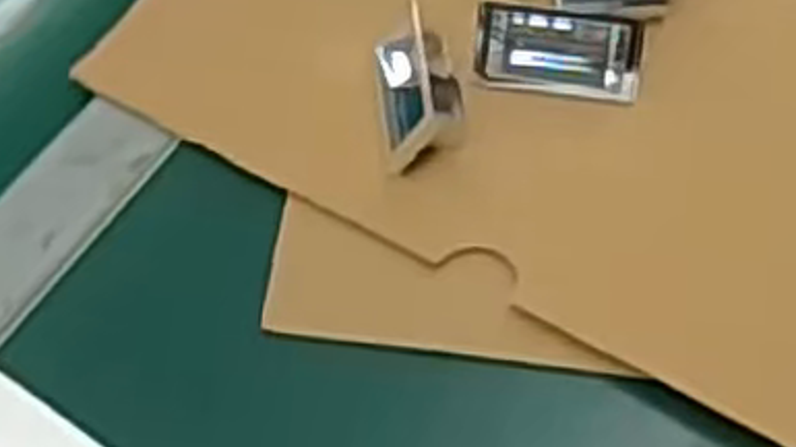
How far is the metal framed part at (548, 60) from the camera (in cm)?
56.9
